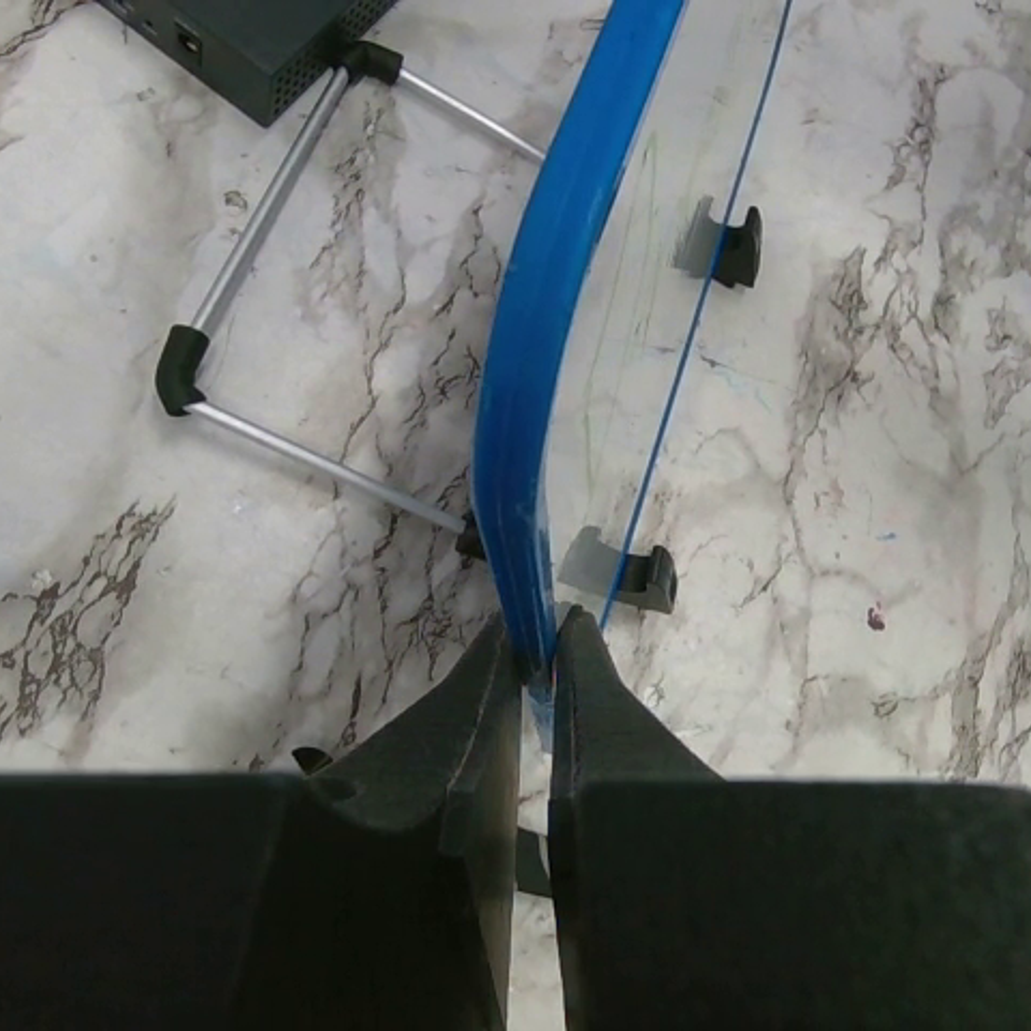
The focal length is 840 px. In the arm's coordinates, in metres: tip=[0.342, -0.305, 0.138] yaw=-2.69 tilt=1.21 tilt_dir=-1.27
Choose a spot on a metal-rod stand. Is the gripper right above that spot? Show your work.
Metal-rod stand: at (366, 59)
Going straight down, the gripper lands at: (411, 697)
Offset right in the picture ≈ -0.034 m
Offset up in the picture ≈ 0.214 m
Picture right, in the arm's axes = (cos(yaw), sin(yaw)) = (cos(-2.69), sin(-2.69)) = (-0.900, -0.436)
Picture up, in the arm's axes = (-sin(yaw), cos(yaw)) = (0.436, -0.900)
Move = offset right × picture right + offset up × picture up = -0.034 × (-0.900, -0.436) + 0.214 × (0.436, -0.900) = (0.124, -0.178) m
New position = tip + move = (0.342, -0.305) + (0.124, -0.178) = (0.466, -0.483) m
Distance to move = √(0.124² + (-0.178)²) = 0.217 m
Lined up (within 0.02 m)? 0.217 ≥ 0.02, so no
